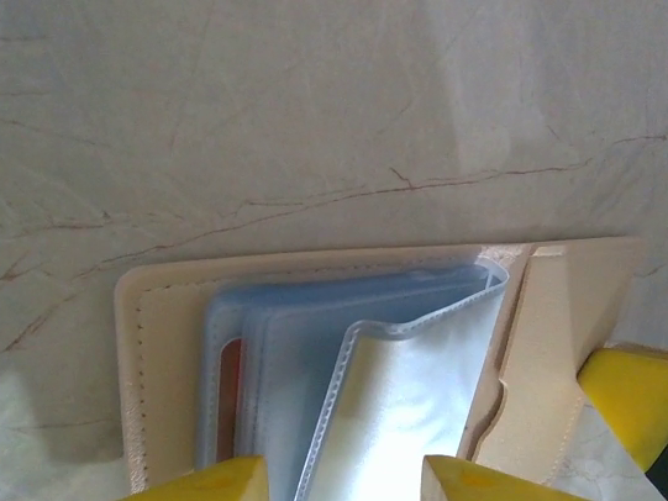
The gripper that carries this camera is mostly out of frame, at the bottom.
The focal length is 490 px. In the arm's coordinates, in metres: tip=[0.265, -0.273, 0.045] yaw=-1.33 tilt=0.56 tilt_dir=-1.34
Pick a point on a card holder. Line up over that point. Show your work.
Card holder: at (403, 383)
Where the gripper would land: (302, 431)
Error right in the picture ≈ 0.023 m
Error up in the picture ≈ 0.008 m
Picture right, in the arm's axes = (cos(yaw), sin(yaw)) = (cos(-1.33), sin(-1.33)) = (0.238, -0.971)
Picture up, in the arm's axes = (-sin(yaw), cos(yaw)) = (0.971, 0.238)
Move = error right × picture right + error up × picture up = 0.023 × (0.238, -0.971) + 0.008 × (0.971, 0.238) = (0.013, -0.020) m
Target = tip + move = (0.265, -0.273) + (0.013, -0.020) = (0.278, -0.293) m
Distance to move = √(0.013² + (-0.020)²) = 0.024 m
Already lined up (within 0.02 m)? 0.024 ≥ 0.02, so no
